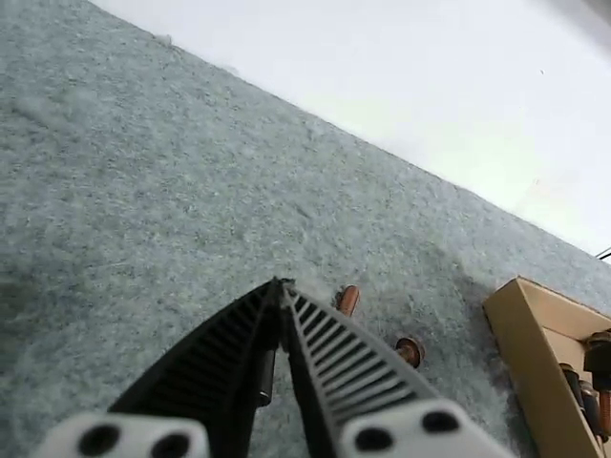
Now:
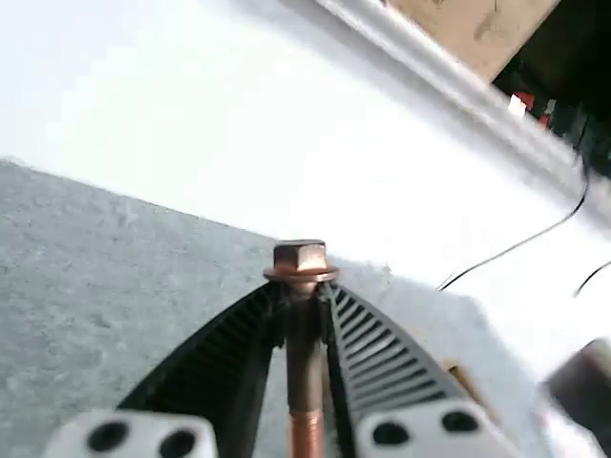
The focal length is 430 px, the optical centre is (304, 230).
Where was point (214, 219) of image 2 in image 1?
[382, 148]
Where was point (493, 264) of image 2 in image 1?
out of view
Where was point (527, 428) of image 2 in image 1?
out of view
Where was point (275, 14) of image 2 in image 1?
out of view
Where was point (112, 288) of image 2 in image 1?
[304, 186]
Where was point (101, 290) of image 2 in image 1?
[297, 186]
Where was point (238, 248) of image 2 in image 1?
[402, 177]
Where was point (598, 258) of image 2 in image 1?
out of view
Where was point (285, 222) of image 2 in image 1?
[448, 162]
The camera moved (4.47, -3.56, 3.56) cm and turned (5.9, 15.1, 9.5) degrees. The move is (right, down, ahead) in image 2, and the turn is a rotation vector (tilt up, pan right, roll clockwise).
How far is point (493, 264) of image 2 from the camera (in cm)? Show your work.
Same point in image 1: out of view, so can't triangulate
Depth by eye: about 77.1 cm
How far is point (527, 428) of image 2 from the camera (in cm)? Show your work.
Same point in image 1: out of view, so can't triangulate
Depth by eye: about 51.4 cm
